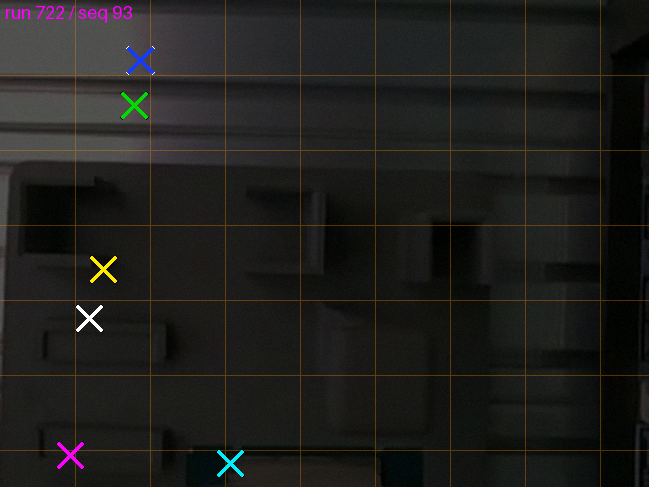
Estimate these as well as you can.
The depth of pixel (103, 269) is 348mm.
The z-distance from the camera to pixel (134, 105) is 369mm.
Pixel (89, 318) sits 357mm from the camera.
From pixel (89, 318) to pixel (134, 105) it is 99mm.
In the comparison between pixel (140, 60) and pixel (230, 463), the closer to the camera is pixel (230, 463).
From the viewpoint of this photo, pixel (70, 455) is 344mm away.
